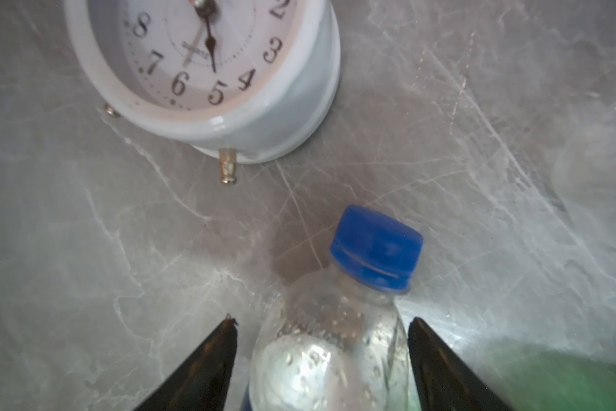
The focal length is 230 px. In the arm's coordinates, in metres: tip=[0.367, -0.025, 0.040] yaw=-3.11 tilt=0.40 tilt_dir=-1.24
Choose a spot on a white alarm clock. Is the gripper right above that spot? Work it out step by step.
White alarm clock: pixel (200, 68)
Going straight down, the gripper lands at: (327, 299)
Gap right in the image ~ -0.039 m
Gap up in the image ~ 0.092 m
Image right, in the arm's axes = (cos(yaw), sin(yaw)) = (cos(-3.11), sin(-3.11)) = (-1.000, -0.032)
Image up, in the arm's axes = (-sin(yaw), cos(yaw)) = (0.032, -1.000)
Move = gap right * image right + gap up * image up = -0.039 * (-1.000, -0.032) + 0.092 * (0.032, -1.000) = (0.042, -0.091) m
Target = tip + move = (0.367, -0.025) + (0.042, -0.091) = (0.409, -0.116) m
Length of the move = sqrt(0.042**2 + (-0.091)**2) = 0.100 m
Lined up (within 0.02 m)? 0.100 >= 0.02, so no
